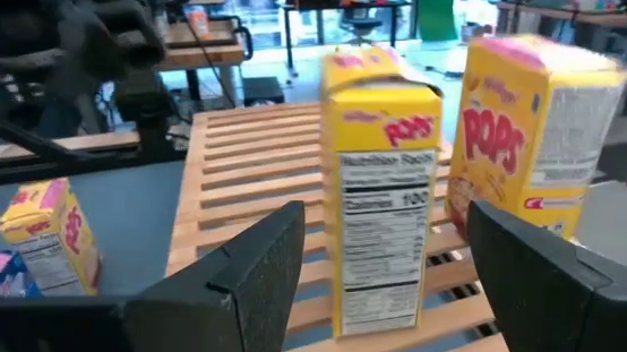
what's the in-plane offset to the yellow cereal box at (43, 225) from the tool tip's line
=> Left 31.5 cm / down 12.9 cm
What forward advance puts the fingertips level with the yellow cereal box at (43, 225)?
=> Approximately 20.8 cm
